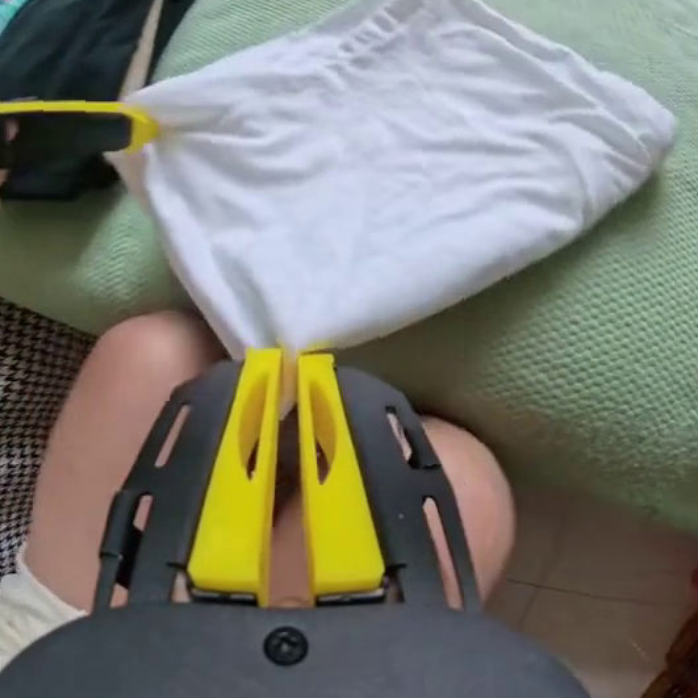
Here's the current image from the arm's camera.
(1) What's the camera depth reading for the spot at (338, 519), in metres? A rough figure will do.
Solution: 0.07
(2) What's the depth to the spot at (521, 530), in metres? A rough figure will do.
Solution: 0.62
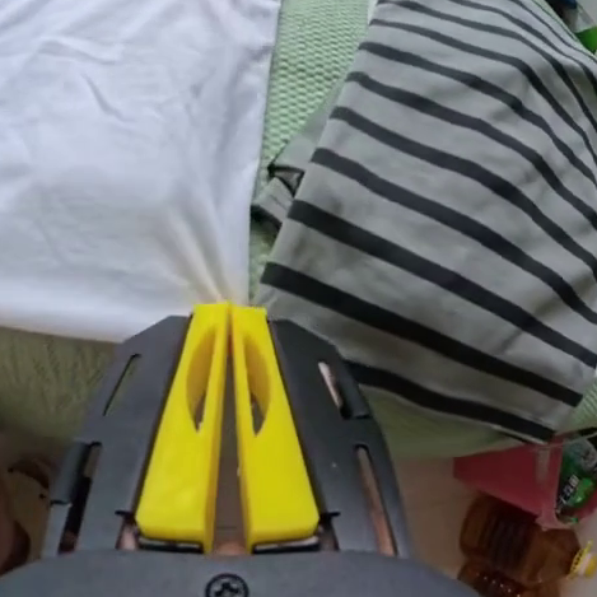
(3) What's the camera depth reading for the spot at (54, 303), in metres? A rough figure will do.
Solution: 0.14
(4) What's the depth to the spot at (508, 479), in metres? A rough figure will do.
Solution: 0.58
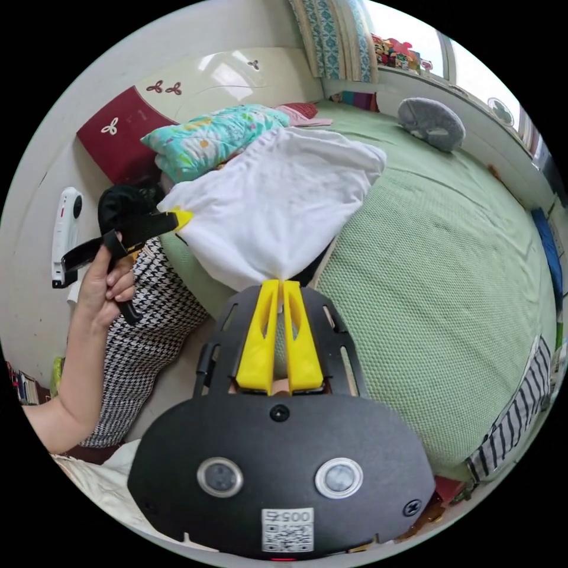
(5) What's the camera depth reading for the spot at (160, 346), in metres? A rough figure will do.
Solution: 0.58
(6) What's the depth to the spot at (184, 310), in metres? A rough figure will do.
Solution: 0.58
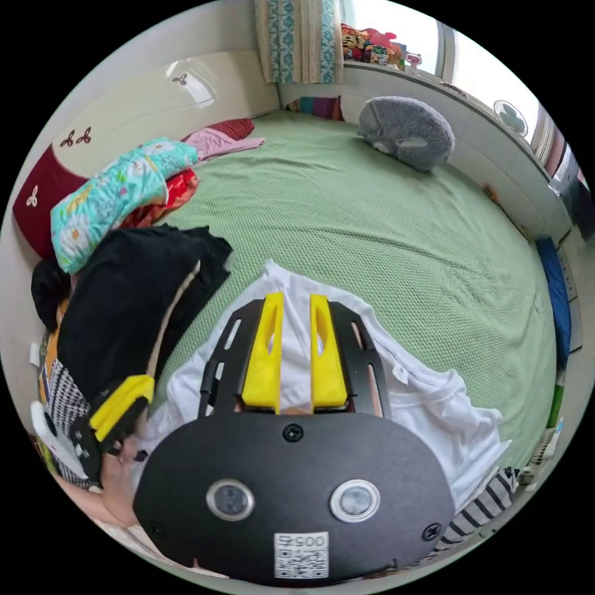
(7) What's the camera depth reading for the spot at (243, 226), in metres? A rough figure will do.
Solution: 0.31
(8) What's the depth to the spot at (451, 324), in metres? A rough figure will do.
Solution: 0.23
